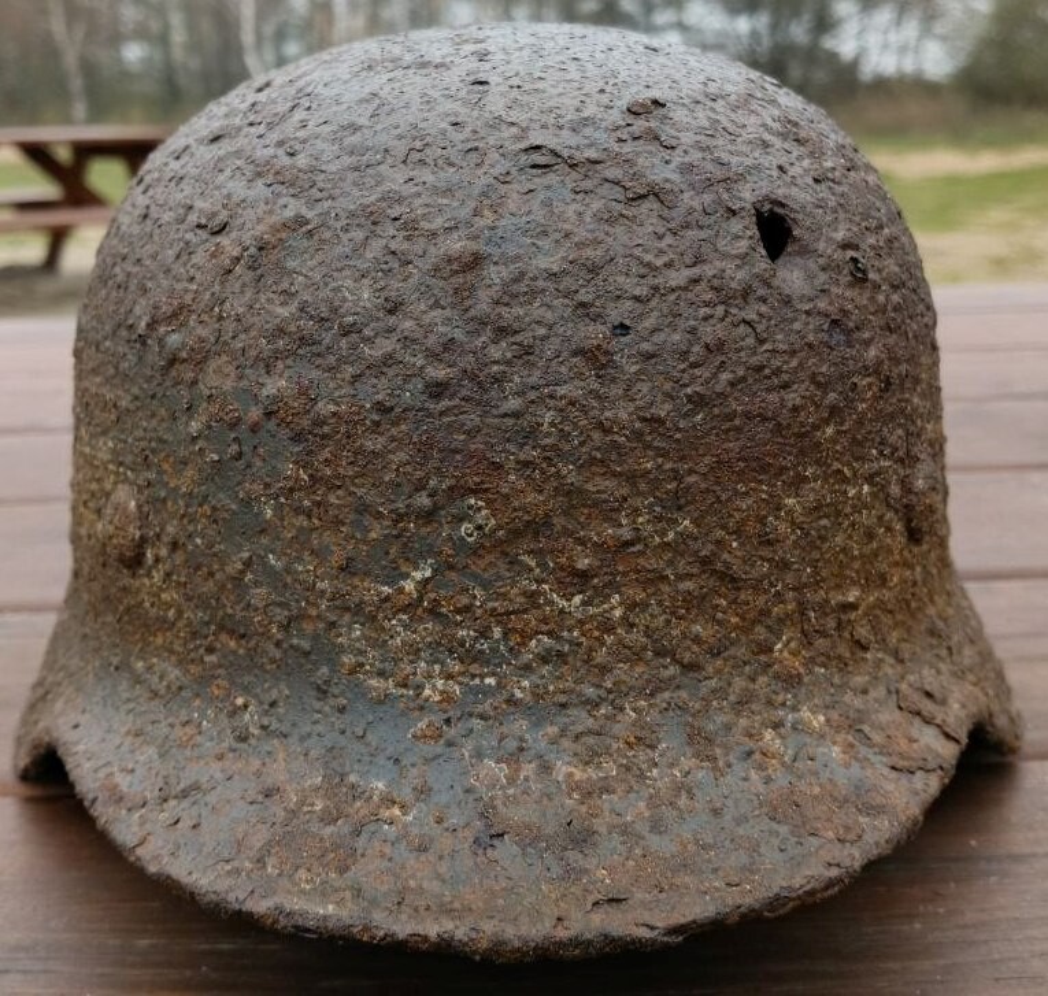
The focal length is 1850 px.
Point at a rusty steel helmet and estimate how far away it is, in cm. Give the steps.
Pixel: (511, 506)
Edge pixels: (484, 33), (532, 951)
Span in pixels = sqrt((532 - 484)^2 + (951 - 33)^2) = 919 px
Physical span: about 20.0 cm
Depth = focal length * physical span / span in pixels = 1850 * 20.0 / 919 = 40.3 cm
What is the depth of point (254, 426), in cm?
40.3
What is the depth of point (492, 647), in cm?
40.1
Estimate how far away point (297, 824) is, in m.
0.40
